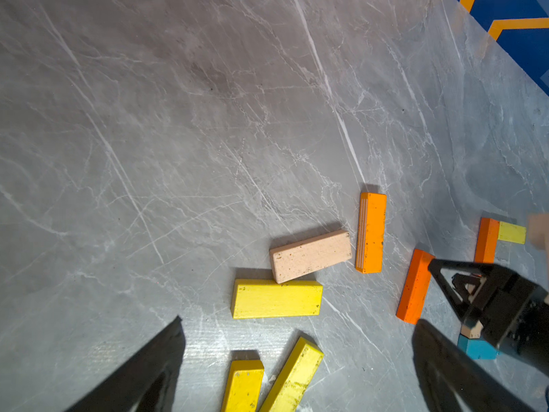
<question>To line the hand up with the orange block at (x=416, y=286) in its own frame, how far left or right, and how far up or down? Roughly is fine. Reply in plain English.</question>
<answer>Go 15 centimeters right and 14 centimeters down.</answer>
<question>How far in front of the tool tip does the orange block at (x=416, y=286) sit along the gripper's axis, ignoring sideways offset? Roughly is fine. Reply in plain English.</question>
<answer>I'd say 16 centimeters.</answer>
